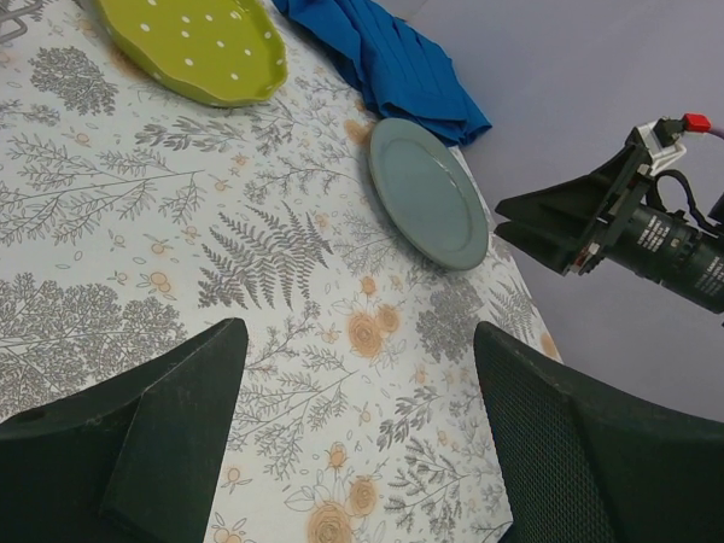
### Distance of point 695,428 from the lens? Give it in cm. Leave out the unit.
6.5

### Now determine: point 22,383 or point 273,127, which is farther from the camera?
point 273,127

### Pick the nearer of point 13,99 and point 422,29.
point 13,99

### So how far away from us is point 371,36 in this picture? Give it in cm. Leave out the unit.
62.0

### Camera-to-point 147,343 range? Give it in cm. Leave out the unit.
31.3

